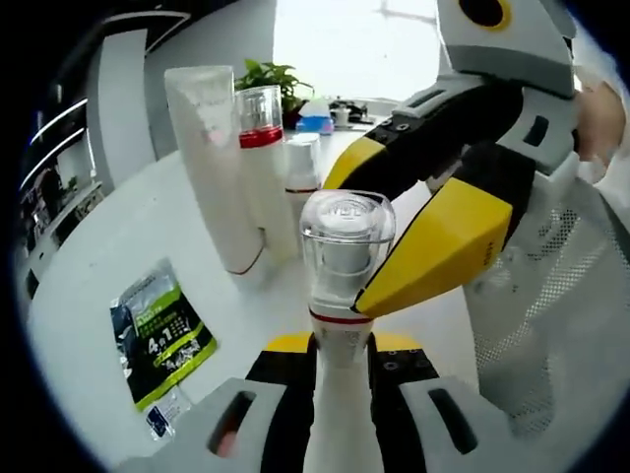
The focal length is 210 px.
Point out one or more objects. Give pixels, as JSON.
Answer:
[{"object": "white table", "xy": [97, 257]}]

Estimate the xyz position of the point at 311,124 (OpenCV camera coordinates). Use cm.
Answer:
(-8.9, -44.0, 68.4)

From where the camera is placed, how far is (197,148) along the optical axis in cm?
8.9

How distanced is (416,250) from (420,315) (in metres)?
0.143

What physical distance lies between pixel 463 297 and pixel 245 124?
24.8cm

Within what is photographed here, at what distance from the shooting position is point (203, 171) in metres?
0.099

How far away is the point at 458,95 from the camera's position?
6.8cm

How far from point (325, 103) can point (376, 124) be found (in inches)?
17.64

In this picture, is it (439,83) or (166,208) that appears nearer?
(439,83)

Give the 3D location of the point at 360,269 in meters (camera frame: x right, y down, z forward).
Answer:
(0.008, 0.008, 0.067)

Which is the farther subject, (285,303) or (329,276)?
(285,303)

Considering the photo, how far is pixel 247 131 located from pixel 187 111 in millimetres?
63

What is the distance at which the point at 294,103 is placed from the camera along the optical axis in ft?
2.544

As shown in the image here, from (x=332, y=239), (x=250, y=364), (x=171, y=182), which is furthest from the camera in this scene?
(x=171, y=182)

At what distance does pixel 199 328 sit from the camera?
14.5cm

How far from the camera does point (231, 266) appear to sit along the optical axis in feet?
0.498

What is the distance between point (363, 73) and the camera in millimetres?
1615

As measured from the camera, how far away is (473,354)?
0.130 meters
